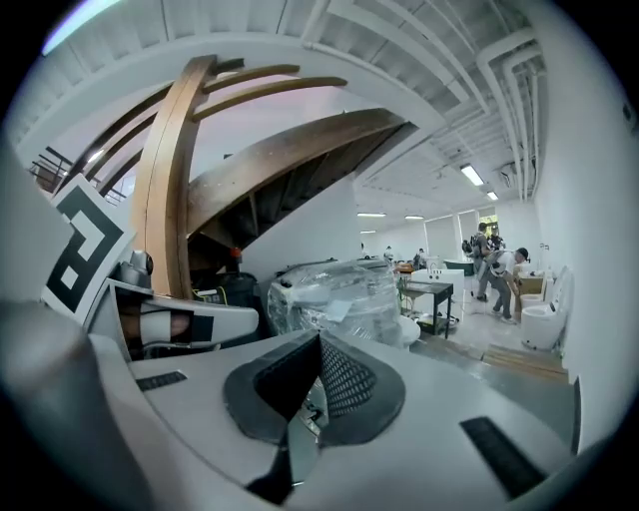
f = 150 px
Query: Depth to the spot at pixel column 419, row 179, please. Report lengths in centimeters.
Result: 254.6 cm
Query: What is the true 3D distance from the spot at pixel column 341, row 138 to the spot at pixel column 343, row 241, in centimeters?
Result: 152.2 cm
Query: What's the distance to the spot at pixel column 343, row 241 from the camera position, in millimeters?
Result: 2162 mm
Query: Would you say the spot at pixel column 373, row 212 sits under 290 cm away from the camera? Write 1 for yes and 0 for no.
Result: 0
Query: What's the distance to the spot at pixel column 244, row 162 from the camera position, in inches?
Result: 21.1 in
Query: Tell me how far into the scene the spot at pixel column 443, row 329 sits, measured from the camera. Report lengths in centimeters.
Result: 159.4 cm
